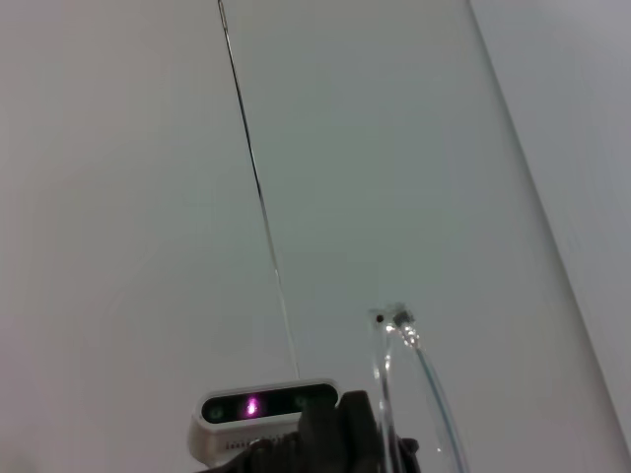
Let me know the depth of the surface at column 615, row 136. 0.65 metres
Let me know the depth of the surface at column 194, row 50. 0.84 metres
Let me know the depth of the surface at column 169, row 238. 0.76 metres
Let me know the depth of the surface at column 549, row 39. 0.74 metres
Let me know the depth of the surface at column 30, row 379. 0.70 metres
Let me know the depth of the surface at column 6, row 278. 0.74 metres
